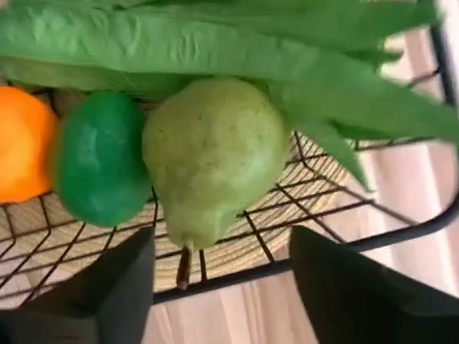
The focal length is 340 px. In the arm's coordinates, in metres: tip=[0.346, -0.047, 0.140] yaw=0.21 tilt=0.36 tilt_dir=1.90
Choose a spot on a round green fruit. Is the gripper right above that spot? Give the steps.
Round green fruit: at (99, 156)
Spot straight below the gripper: (224, 224)
Error right in the picture ≈ -0.065 m
Error up in the picture ≈ 0.032 m
Picture right, in the arm's axes = (cos(yaw), sin(yaw)) = (cos(0.21), sin(0.21)) = (0.978, 0.208)
Picture up, in the arm's axes = (-sin(yaw), cos(yaw)) = (-0.208, 0.978)
Move = error right × picture right + error up × picture up = -0.065 × (0.978, 0.208) + 0.032 × (-0.208, 0.978) = (-0.070, 0.018) m
New position = tip + move = (0.346, -0.047) + (-0.070, 0.018) = (0.276, -0.029) m
Length of the move = √((-0.070)² + 0.018²) = 0.072 m
Lined up (within 0.02 m)? 0.072 ≥ 0.02, so no
